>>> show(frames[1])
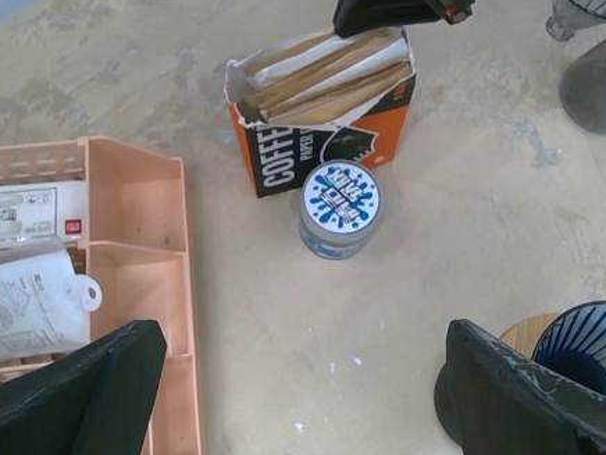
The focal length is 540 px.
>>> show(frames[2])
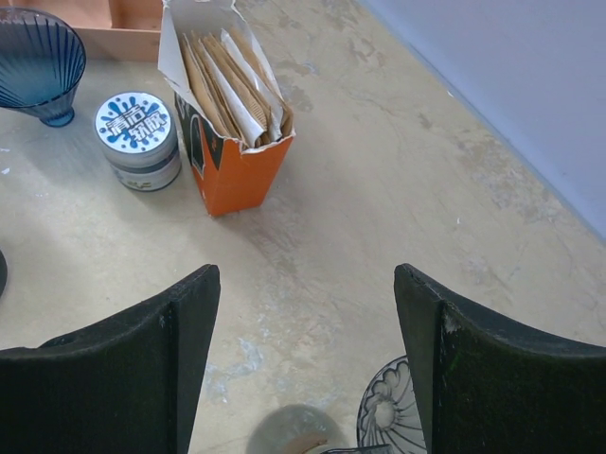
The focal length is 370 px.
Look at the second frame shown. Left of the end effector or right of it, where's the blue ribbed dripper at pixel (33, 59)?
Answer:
left
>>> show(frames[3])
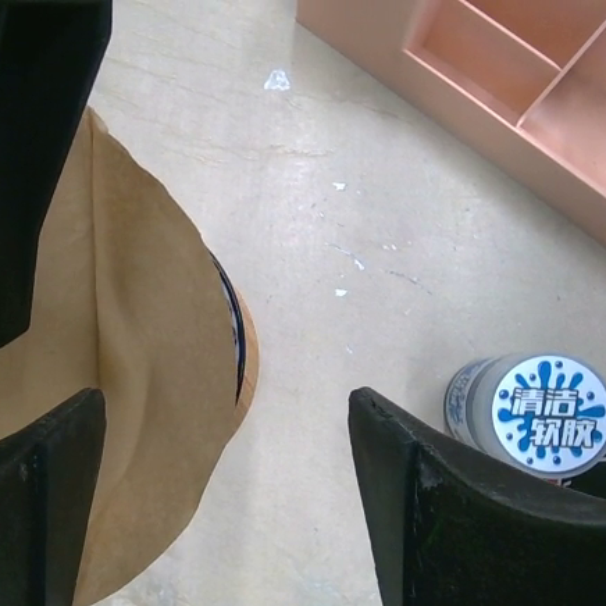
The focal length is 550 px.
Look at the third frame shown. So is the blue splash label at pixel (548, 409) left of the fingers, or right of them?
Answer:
right
